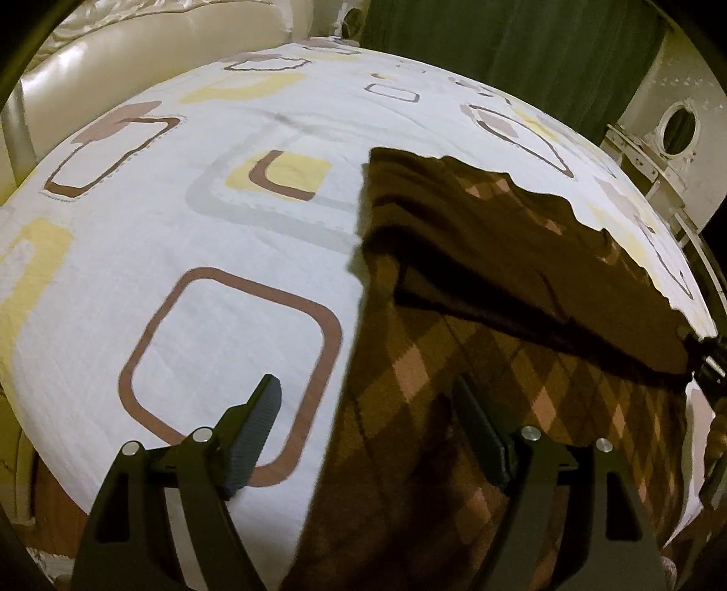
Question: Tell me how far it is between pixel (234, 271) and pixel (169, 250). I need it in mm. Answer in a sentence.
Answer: It's about 56 mm.

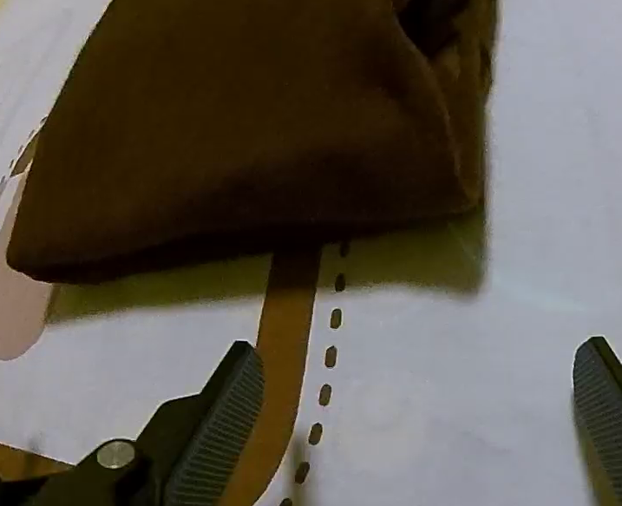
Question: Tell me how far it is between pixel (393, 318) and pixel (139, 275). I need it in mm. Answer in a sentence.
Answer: It's about 103 mm.

